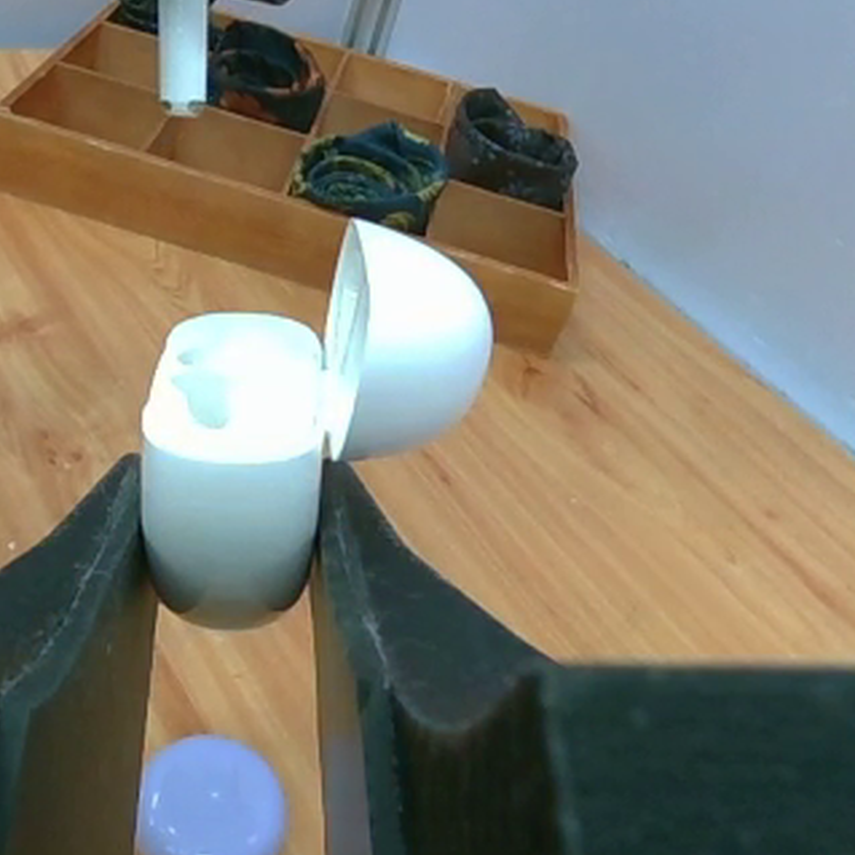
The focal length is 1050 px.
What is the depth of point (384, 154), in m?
0.64
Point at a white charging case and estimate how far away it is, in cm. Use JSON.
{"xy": [250, 406], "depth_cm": 11.5}
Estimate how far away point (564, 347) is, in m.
0.62
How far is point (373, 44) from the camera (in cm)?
95.4
